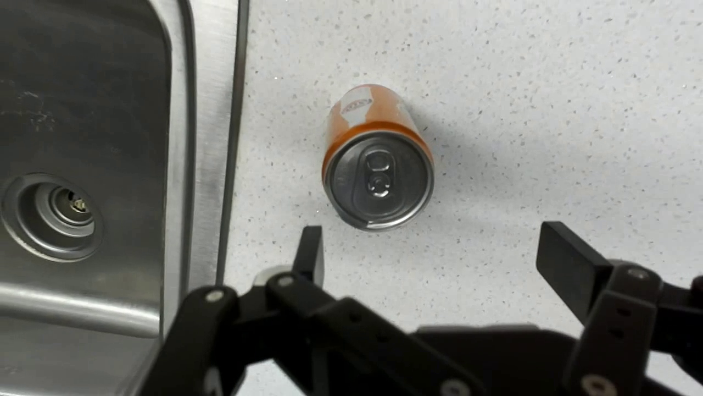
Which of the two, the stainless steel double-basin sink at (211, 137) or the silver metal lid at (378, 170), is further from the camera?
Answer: the stainless steel double-basin sink
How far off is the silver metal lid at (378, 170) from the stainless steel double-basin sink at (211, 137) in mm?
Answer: approximately 153 millimeters
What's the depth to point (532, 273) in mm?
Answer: approximately 344 millimeters
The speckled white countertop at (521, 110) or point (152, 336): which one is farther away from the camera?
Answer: point (152, 336)
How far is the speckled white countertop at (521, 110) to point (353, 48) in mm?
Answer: approximately 126 millimeters
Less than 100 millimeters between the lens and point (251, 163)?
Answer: no
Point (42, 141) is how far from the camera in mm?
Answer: approximately 432 millimeters
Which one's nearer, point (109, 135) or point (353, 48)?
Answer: point (353, 48)
